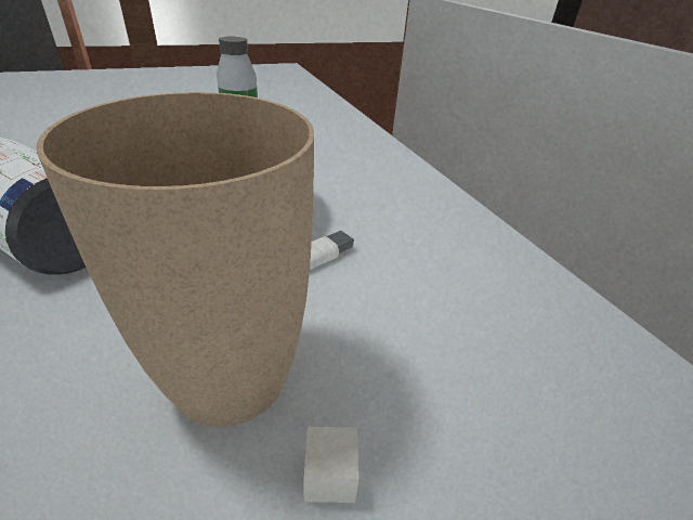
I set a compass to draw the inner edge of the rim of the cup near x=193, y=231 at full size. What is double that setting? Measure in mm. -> 90
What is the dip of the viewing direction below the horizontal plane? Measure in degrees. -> 37
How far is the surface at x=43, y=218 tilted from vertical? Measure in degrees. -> 0
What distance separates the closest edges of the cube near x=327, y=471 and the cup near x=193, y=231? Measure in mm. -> 27
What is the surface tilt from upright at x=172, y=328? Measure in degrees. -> 2
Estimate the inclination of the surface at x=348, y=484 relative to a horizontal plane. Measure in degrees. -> 90
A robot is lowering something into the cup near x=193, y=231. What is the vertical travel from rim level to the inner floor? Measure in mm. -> 140
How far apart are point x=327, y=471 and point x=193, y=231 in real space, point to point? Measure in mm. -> 120
